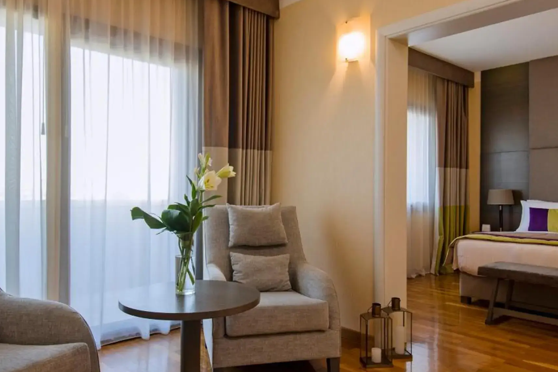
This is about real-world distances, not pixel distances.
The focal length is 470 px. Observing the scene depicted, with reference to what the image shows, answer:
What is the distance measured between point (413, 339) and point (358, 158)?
141 cm

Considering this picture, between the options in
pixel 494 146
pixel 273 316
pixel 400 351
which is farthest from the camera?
pixel 494 146

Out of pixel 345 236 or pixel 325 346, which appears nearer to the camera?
pixel 325 346

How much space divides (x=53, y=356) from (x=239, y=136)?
240 cm

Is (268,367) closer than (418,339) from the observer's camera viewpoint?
Yes

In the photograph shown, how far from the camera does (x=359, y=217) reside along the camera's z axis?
342cm

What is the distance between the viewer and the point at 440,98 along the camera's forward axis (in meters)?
6.18

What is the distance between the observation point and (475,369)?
2921 millimetres

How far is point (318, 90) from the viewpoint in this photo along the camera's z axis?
12.3 feet

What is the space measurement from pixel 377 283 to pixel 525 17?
287 centimetres

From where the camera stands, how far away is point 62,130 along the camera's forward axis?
119 inches

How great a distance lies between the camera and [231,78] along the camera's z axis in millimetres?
3926

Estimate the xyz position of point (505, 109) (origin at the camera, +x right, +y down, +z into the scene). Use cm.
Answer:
(296, -100, 621)

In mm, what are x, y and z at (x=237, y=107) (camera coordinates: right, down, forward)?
(-343, -641, 3897)

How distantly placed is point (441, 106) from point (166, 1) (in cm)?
396

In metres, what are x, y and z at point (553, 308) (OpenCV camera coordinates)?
(2.32, 1.04, 3.99)

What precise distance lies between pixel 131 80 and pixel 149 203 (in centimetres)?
89

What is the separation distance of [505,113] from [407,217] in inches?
74.9

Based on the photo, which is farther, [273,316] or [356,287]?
[356,287]

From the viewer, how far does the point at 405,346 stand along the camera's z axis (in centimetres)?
322

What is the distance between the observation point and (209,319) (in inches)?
86.6

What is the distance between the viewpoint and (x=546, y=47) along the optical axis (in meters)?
5.37

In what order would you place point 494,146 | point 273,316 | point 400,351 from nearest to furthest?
point 273,316 < point 400,351 < point 494,146
